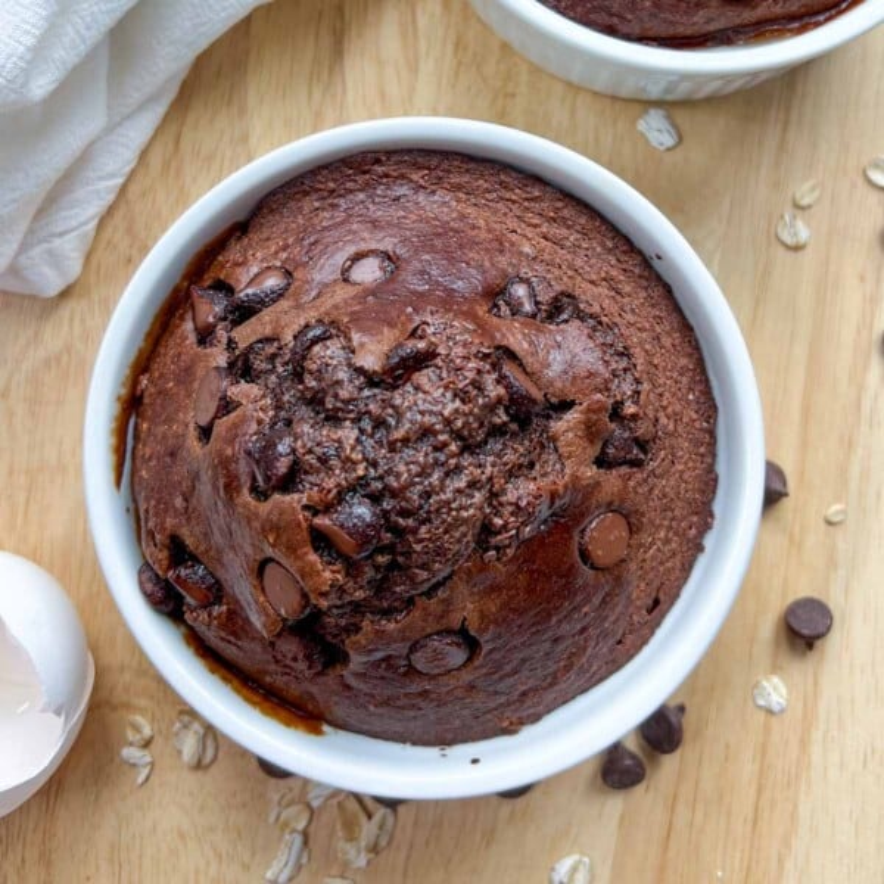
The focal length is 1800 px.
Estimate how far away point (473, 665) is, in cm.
25.4
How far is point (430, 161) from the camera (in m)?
0.269
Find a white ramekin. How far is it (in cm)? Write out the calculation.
Position in the image: (579, 713)
Opposite edges: (243, 171), (609, 743)
Span in pixels = √((609 - 243)² + (743 - 171)²) = 679 px
Actual span ≈ 10.1 cm
Distance = focal length · actual span / span in pixels = 1800 · 10.1 / 679 = 26.8 cm
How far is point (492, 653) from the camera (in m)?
0.252
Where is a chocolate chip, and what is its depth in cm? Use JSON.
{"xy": [273, 458], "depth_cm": 23.9}
